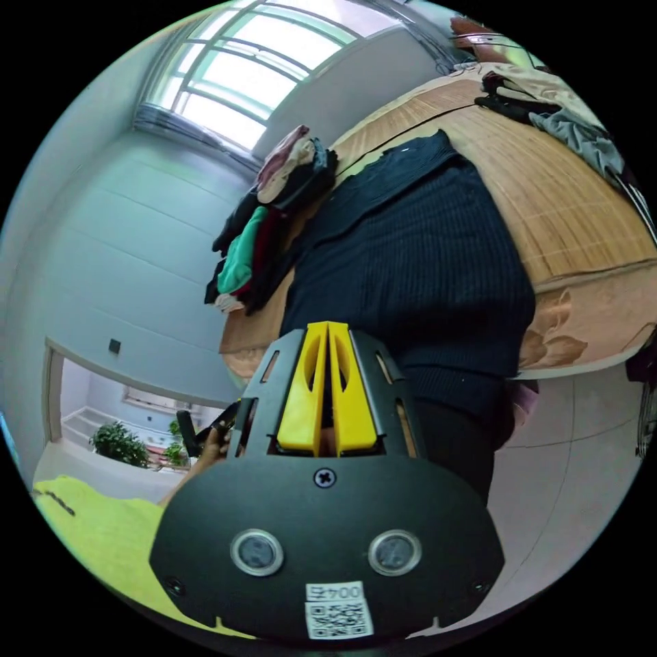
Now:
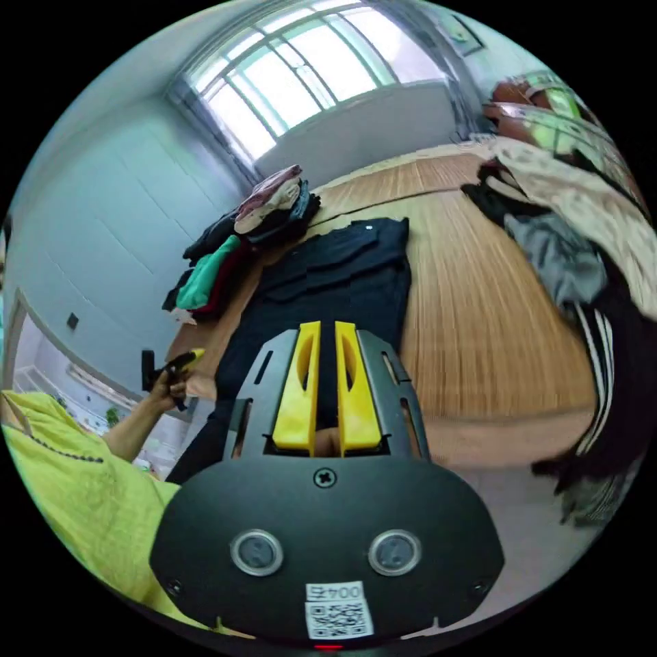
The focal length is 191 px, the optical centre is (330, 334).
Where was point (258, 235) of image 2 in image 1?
[285, 199]
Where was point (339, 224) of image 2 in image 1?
[369, 159]
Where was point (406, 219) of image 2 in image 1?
[441, 131]
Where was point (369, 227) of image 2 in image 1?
[405, 149]
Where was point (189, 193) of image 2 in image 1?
[197, 198]
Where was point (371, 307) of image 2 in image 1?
[451, 199]
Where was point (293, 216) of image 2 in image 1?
[318, 167]
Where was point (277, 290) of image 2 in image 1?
[328, 230]
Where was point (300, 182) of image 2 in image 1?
[311, 139]
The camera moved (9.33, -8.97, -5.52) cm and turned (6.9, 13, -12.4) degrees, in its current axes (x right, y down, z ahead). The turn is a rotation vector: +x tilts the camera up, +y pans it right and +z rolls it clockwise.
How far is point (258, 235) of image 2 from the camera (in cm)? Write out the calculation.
Match in image 1: (285, 199)
Lens distortion: too large to triangulate
Depth ≈ 75.5 cm
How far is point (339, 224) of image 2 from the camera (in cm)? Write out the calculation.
Match in image 1: (369, 159)
Lens distortion: too large to triangulate
Depth ≈ 60.9 cm
